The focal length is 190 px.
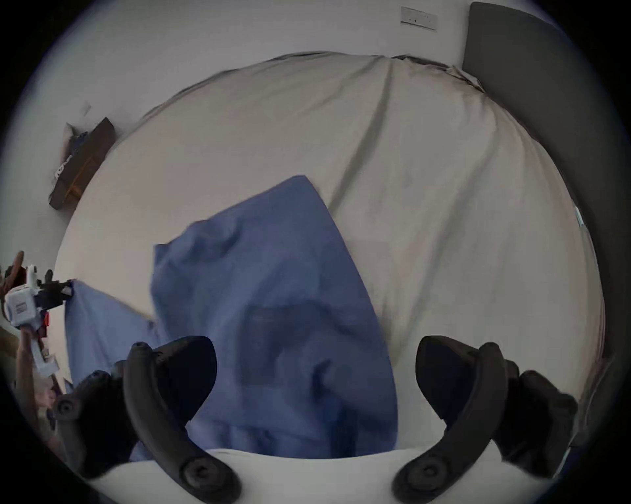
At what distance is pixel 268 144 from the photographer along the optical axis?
0.693ft

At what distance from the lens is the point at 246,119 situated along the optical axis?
0.837 ft

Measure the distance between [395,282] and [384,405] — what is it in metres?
0.089

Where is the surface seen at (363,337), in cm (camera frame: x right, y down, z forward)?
(3.1, 5.6, 11.1)

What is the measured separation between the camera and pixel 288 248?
0.137 metres

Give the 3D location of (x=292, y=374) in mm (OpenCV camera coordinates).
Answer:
(-15, 80, 105)

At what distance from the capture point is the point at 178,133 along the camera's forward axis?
0.977ft

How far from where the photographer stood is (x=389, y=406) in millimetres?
91

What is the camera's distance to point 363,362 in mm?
104

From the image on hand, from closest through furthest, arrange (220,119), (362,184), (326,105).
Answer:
(362,184) → (326,105) → (220,119)

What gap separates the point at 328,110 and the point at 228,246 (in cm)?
25.1

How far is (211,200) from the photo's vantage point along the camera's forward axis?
183mm

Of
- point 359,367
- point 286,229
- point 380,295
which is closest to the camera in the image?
point 359,367

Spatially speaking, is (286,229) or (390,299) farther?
(286,229)

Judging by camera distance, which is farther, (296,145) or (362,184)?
(296,145)

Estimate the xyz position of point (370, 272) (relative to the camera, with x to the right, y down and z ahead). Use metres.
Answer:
(0.040, 0.015, 0.133)

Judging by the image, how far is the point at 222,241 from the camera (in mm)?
147

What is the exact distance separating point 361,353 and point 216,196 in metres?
0.204

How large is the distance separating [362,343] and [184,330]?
14.1 cm

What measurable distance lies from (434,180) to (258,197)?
18.0cm

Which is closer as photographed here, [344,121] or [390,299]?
[390,299]

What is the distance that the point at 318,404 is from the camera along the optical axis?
9.6cm

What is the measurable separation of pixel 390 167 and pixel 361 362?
7.07 inches
